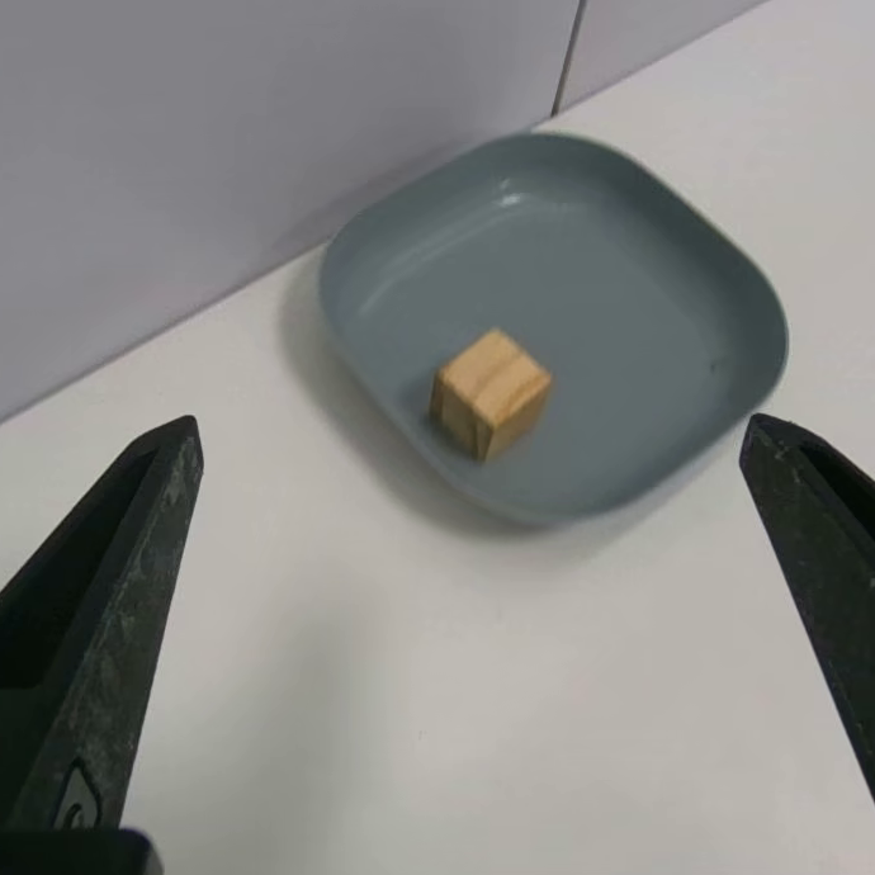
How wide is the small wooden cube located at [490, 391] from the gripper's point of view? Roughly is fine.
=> 0.03 meters
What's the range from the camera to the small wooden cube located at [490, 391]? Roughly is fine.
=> 0.24 meters
